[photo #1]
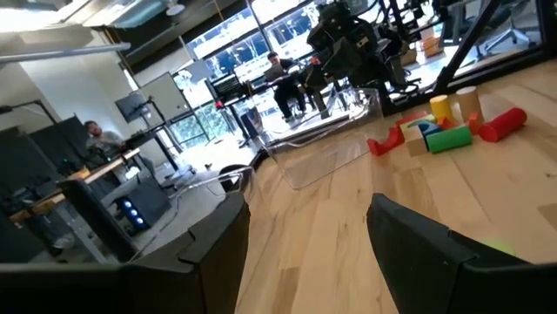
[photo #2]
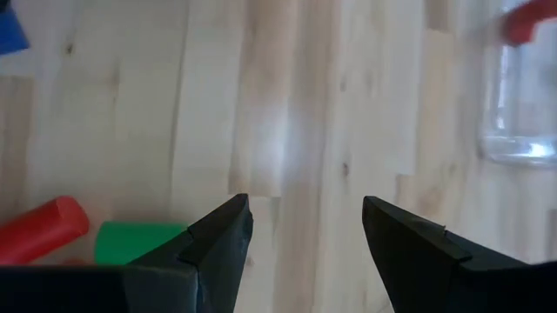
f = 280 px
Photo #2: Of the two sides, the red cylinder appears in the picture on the left.
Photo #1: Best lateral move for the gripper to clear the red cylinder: left.
